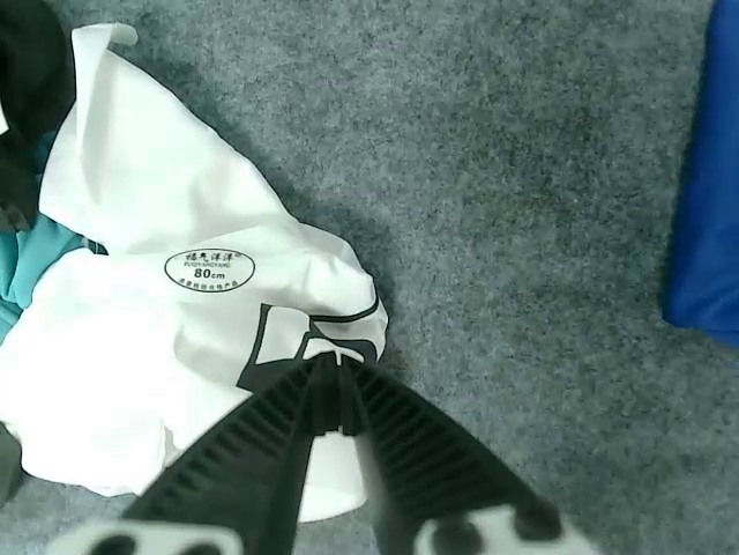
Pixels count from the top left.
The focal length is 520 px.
Please determine how far apart the dark garment at (29, 69) and the point at (398, 156) are. Measure in centimeters. Return JSON.

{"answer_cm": 16.3}

Find the distance between the point at (214, 93) and the camera. Measure in centimeters. Return JSON.

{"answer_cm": 24.1}

What distance is the teal shirt at (35, 248) from the camera at in centimeters? Return JSON.

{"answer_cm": 21.0}

Next: depth of the dark garment at (29, 69) minus depth of the crumpled white shirt at (174, 335). Measure in centimeters. Return JSON.

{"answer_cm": 5.5}

Does the point at (69, 335) fall at a range of less than 11 cm from the camera? Return JSON.

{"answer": false}

